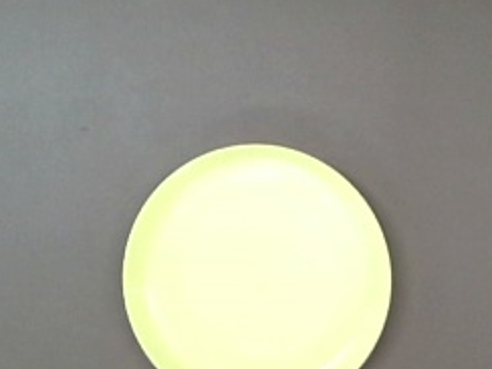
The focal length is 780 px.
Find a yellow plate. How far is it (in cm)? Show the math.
Pixel: (259, 261)
Opposite edges: (124, 280), (390, 280)
Apparent size = 390 − 124 = 266 px
True size ≈ 18.6 cm
Distance from the camera = focal length × true size / apparent size = 780 × 18.6 / 266 = 54.5 cm
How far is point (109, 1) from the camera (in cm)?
55.5
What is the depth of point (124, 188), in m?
0.56
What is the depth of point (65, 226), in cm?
56.4
